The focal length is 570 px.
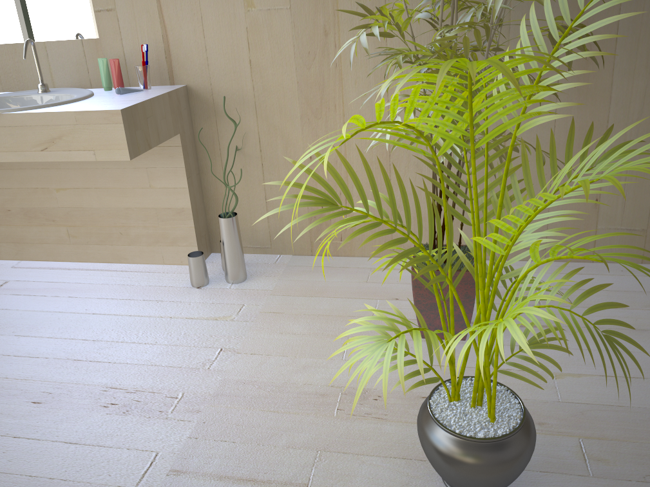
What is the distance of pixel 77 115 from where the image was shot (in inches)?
75.2

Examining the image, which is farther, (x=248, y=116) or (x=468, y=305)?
(x=248, y=116)

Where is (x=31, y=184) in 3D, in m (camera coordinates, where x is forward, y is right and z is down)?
(2.54, -1.31, -0.26)

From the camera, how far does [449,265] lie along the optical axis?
44.1 inches

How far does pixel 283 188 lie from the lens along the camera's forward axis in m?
2.45

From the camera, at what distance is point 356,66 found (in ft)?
7.15

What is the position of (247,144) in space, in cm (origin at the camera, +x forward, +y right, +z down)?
(240, -33, -42)

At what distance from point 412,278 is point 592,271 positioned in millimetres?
903

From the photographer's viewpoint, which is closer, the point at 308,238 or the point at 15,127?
the point at 15,127

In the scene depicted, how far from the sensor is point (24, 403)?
174cm

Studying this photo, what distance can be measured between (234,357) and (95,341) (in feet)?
1.75

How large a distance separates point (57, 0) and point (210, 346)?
1.58 metres

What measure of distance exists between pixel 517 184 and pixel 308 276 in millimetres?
1289

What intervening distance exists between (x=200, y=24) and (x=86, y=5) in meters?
0.50

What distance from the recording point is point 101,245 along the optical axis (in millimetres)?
2595

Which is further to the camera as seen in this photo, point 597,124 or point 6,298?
point 6,298

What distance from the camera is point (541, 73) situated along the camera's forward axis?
987 mm

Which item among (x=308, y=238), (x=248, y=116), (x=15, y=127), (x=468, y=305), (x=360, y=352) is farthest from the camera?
(x=308, y=238)

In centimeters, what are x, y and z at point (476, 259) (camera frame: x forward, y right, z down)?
(123, 33, 3)

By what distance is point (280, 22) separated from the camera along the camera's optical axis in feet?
7.10

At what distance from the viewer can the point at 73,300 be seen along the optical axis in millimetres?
2315

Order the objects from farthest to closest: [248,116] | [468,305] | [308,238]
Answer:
[308,238], [248,116], [468,305]

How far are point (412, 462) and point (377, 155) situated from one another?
1257 mm
